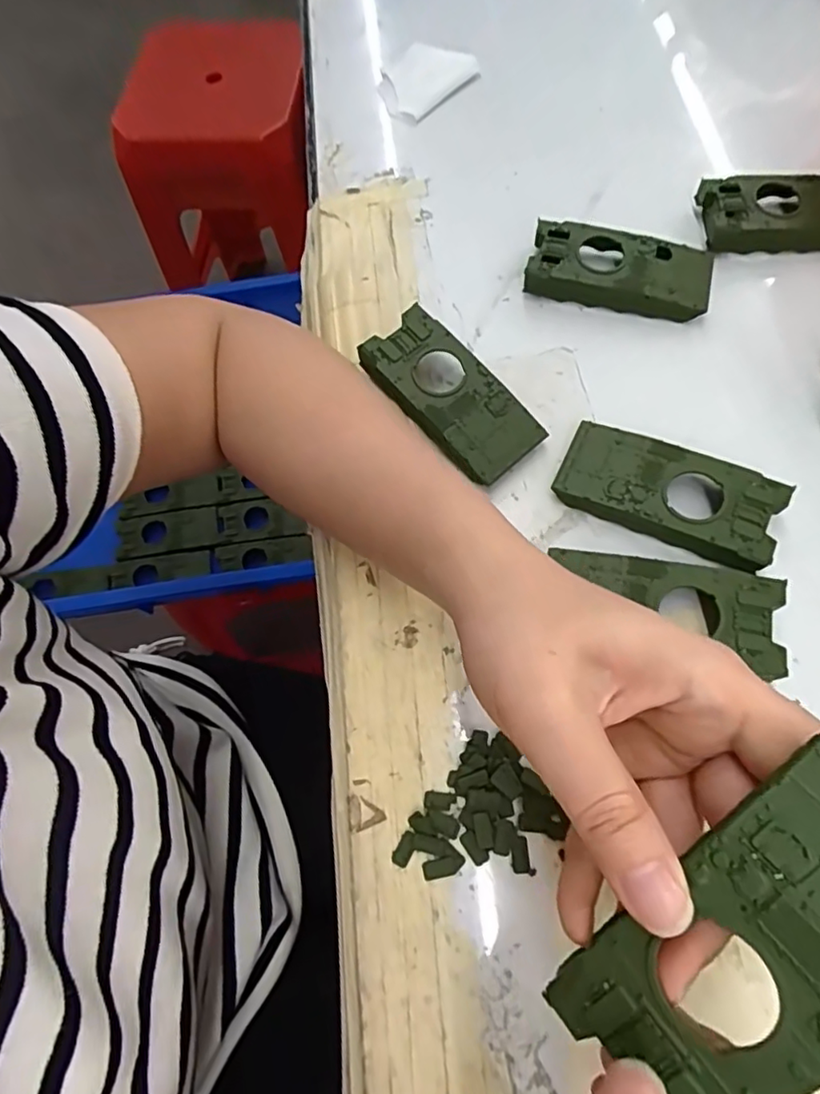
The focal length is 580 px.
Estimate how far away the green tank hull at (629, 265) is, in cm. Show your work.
Edge pixels: (529, 256), (709, 291)
Actual size ~ 11.0 cm
Apparent size = sqrt((709 - 529)**2 + (291 - 256)**2) = 183 px
Distance = focal length * actual size / apparent size = 580 * 11.0 / 183 = 34.9 cm
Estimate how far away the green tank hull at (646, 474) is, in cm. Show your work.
Edge pixels: (557, 472), (776, 544)
Actual size ~ 11.6 cm
Apparent size = sqrt((776 - 557)**2 + (544 - 472)**2) = 231 px
Distance = focal length * actual size / apparent size = 580 * 11.6 / 231 = 29.1 cm
